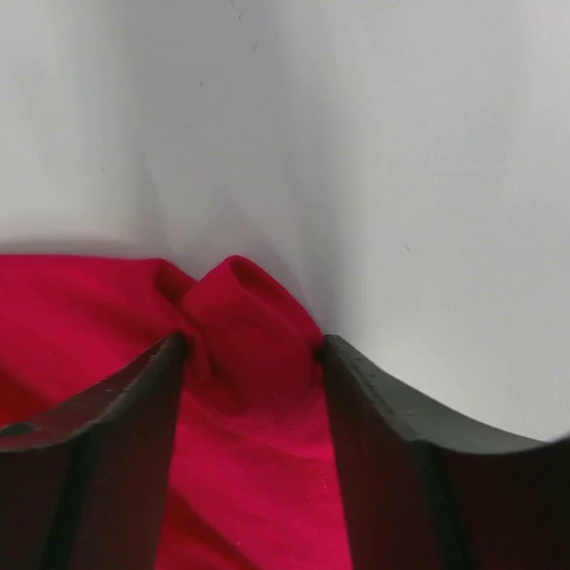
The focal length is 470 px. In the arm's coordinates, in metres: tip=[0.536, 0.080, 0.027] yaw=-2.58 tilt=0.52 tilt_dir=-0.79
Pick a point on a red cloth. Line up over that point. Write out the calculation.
Red cloth: pixel (257, 322)
Where the gripper would land: (252, 340)
Error right in the picture: about 0.003 m
Error up in the picture: about 0.011 m
Picture right, in the arm's axes = (cos(yaw), sin(yaw)) = (cos(-2.58), sin(-2.58)) = (-0.846, -0.533)
Picture up, in the arm's axes = (-sin(yaw), cos(yaw)) = (0.533, -0.846)
Move = error right * picture right + error up * picture up = 0.003 * (-0.846, -0.533) + 0.011 * (0.533, -0.846) = (0.003, -0.011) m
Target = tip + move = (0.536, 0.080) + (0.003, -0.011) = (0.539, 0.069) m
Length of the move = sqrt(0.003^2 + (-0.011)^2) = 0.011 m
Lined up already (within 0.02 m)? 0.011 < 0.02, so yes
